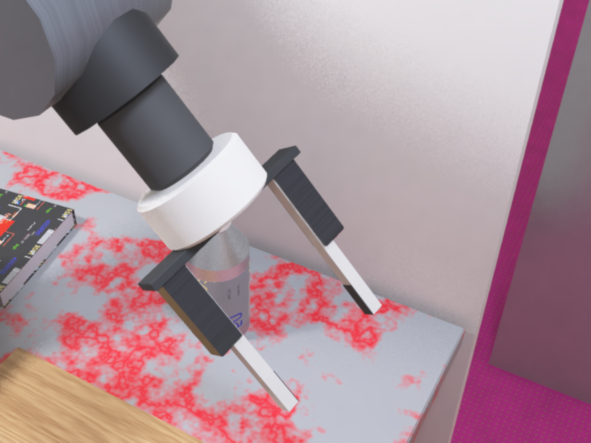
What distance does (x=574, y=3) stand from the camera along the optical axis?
3133mm

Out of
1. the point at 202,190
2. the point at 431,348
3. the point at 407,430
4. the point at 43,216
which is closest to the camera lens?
the point at 202,190

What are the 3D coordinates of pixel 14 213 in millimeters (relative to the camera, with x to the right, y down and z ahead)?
(-318, -10, 979)

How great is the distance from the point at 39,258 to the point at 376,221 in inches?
14.61

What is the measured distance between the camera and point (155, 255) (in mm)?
969

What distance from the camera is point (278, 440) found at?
792mm

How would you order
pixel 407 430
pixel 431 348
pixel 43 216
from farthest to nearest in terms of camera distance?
pixel 43 216 → pixel 431 348 → pixel 407 430

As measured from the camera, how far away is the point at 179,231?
49.7cm

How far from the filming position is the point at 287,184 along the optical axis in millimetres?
546

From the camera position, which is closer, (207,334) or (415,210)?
(207,334)

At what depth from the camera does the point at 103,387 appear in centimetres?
83.1

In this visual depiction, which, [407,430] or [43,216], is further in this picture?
[43,216]

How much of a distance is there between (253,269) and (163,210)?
1.540 feet

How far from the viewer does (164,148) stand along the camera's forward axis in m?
0.490

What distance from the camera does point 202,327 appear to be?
0.512 metres

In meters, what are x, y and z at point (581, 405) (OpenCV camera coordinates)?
(0.591, 0.381, 1.790)

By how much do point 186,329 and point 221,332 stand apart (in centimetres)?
37.9

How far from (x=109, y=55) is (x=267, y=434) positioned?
44.7 cm

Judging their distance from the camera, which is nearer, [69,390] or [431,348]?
[69,390]

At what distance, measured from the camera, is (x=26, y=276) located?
932mm

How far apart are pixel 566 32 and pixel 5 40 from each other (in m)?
2.810

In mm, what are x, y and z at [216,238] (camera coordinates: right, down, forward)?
(-73, 15, 801)

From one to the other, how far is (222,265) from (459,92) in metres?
0.265
